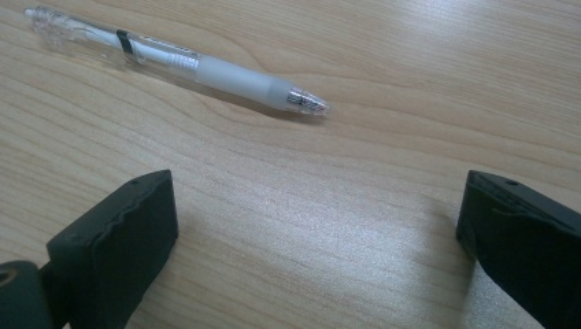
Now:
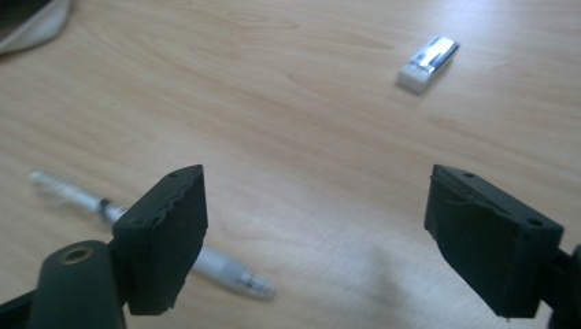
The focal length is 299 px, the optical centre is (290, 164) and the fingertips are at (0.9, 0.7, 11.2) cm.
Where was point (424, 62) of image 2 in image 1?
out of view
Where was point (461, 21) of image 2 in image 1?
out of view
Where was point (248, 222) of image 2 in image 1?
[289, 58]
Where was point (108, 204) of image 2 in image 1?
[127, 35]
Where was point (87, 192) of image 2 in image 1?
[97, 25]
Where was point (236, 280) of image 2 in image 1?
[287, 100]
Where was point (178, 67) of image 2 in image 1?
out of view
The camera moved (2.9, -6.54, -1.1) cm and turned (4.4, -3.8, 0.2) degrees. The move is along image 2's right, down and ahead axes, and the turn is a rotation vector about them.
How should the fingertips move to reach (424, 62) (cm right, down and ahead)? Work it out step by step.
In image 1: out of view, so can't triangulate
Depth: about 18.0 cm
Right of the camera = (x - centre x) * depth / focal length = (424 - 290) * 18.0 / 299 = 8.1 cm
Down from the camera = (y - centre y) * depth / focal length = (62 - 164) * 18.0 / 299 = -6.1 cm
From the fingertips = (right, down, depth) - fingertips = (8.1, -6.1, 18.0) - (0.9, 0.7, 11.2) = (7.2, -6.8, 6.8) cm
Between the fingers? no
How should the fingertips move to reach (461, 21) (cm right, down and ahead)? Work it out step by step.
In image 1: out of view, so can't triangulate
Depth: about 21.5 cm
Right of the camera: about 12.4 cm
Down from the camera: about -10.4 cm
From the fingertips = (right, down, depth) - fingertips = (12.4, -10.4, 21.5) - (0.9, 0.7, 11.2) = (11.5, -11.1, 10.3) cm
Between the fingers? no
